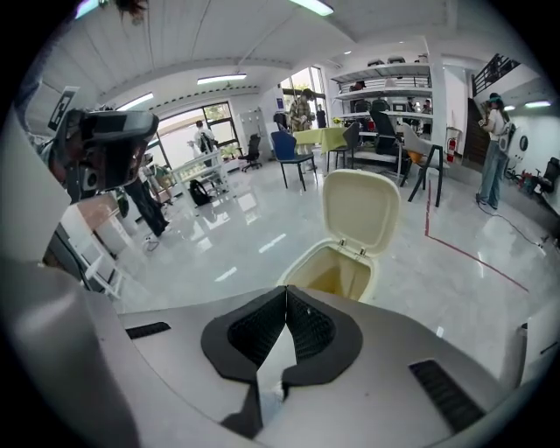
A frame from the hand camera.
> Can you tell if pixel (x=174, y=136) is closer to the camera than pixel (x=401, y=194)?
Nope
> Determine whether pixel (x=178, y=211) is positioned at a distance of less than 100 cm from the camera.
Nope
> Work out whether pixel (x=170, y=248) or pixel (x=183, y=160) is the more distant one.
pixel (x=183, y=160)
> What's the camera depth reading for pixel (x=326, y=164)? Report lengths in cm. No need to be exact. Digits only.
204
